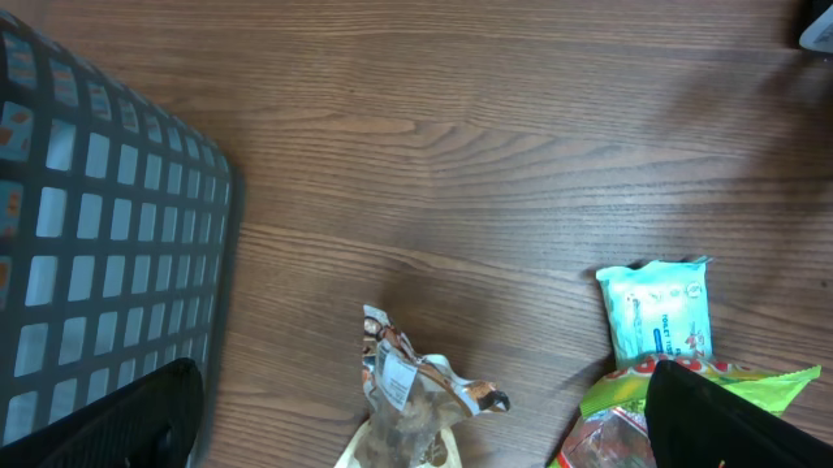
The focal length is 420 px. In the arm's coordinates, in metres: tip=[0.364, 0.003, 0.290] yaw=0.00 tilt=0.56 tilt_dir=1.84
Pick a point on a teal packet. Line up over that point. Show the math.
Teal packet: at (655, 294)
Going straight down, the gripper lands at: (470, 300)
Error right in the image ≈ 0.144 m
Error up in the image ≈ 0.010 m
Image right, in the arm's axes = (cos(yaw), sin(yaw)) = (cos(0.00), sin(0.00)) = (1.000, 0.000)
Image up, in the arm's axes = (-sin(yaw), cos(yaw)) = (0.000, 1.000)
Move = error right × image right + error up × image up = 0.144 × (1.000, 0.000) + 0.010 × (0.000, 1.000) = (0.144, 0.010) m
New position = tip + move = (0.364, 0.003) + (0.144, 0.010) = (0.508, 0.013) m
Distance to move = √(0.144² + 0.010²) = 0.144 m
Lined up before moving (within 0.02 m)? 0.144 ≥ 0.02, so no
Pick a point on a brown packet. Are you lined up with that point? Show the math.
Brown packet: at (423, 416)
Going straight down, the gripper lands at: (470, 300)
Error right in the image ≈ -0.030 m
Error up in the image ≈ -0.081 m
Image right, in the arm's axes = (cos(yaw), sin(yaw)) = (cos(0.00), sin(0.00)) = (1.000, 0.000)
Image up, in the arm's axes = (-sin(yaw), cos(yaw)) = (0.000, 1.000)
Move = error right × image right + error up × image up = -0.030 × (1.000, 0.000) + (-0.081) × (0.000, 1.000) = (-0.030, -0.081) m
New position = tip + move = (0.364, 0.003) + (-0.030, -0.081) = (0.334, -0.078) m
Distance to move = √((-0.030)² + (-0.081)²) = 0.086 m
Lined up (within 0.02 m)? 0.086 ≥ 0.02, so no
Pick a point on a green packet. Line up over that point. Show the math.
Green packet: at (768, 389)
Going straight down, the gripper lands at: (470, 300)
Error right in the image ≈ 0.195 m
Error up in the image ≈ -0.048 m
Image right, in the arm's axes = (cos(yaw), sin(yaw)) = (cos(0.00), sin(0.00)) = (1.000, 0.000)
Image up, in the arm's axes = (-sin(yaw), cos(yaw)) = (0.000, 1.000)
Move = error right × image right + error up × image up = 0.195 × (1.000, 0.000) + (-0.048) × (0.000, 1.000) = (0.195, -0.048) m
New position = tip + move = (0.364, 0.003) + (0.195, -0.048) = (0.559, -0.045) m
Distance to move = √(0.195² + (-0.048)²) = 0.201 m
Lined up before moving (within 0.02 m)? 0.201 ≥ 0.02, so no
